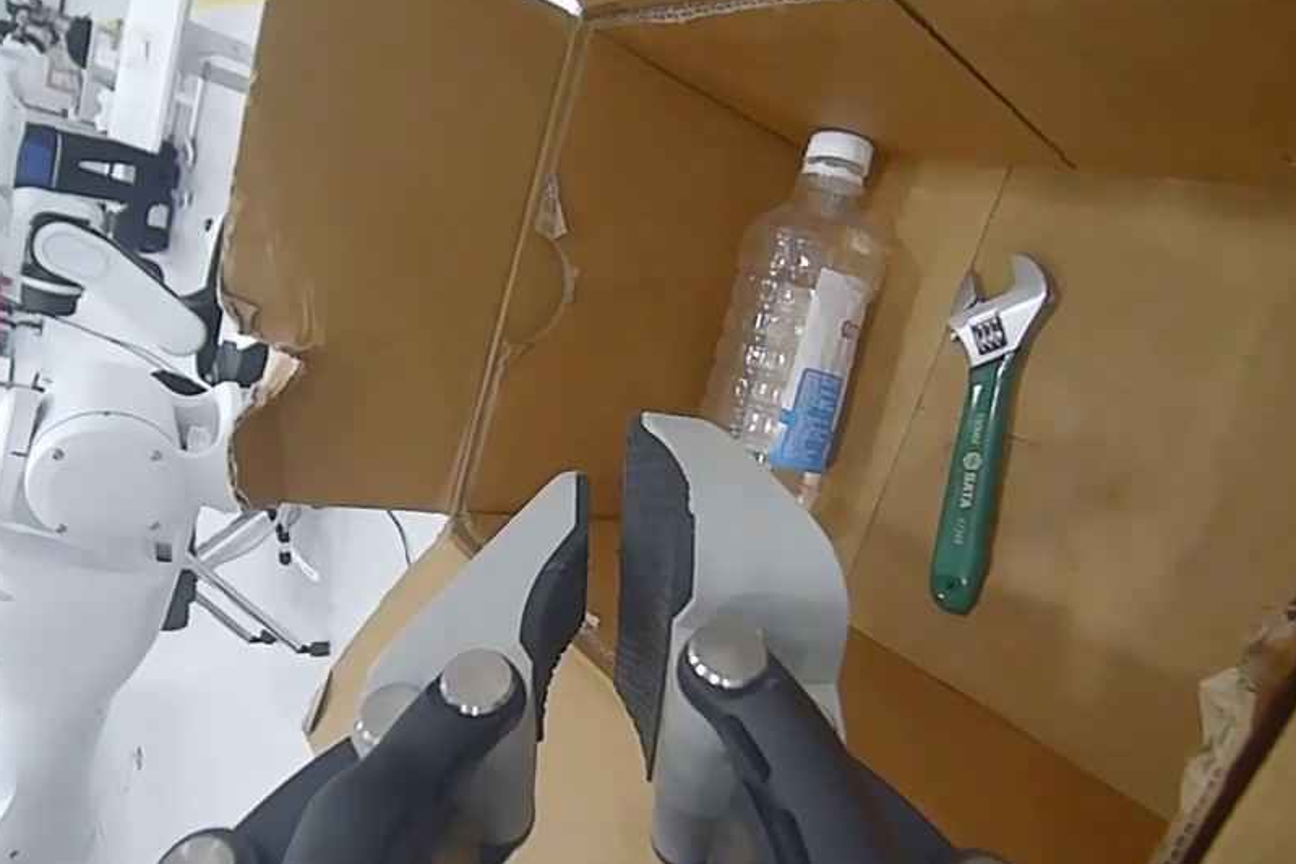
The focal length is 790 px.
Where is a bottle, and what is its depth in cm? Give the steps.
Pixel: (815, 258)
Endpoints: (733, 294), (860, 329)
Span in pixels = √((860 - 733)² + (329 - 294)²) = 132 px
True span ≈ 6.6 cm
Distance from the camera = focal length · true span / span in pixels = 790 · 6.6 / 132 = 39.5 cm
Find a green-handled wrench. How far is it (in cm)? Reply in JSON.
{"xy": [988, 329], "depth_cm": 33.4}
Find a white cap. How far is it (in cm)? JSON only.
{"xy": [837, 151], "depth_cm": 36.6}
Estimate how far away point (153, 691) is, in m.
3.882
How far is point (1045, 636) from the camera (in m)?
0.316
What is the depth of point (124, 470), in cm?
41.1
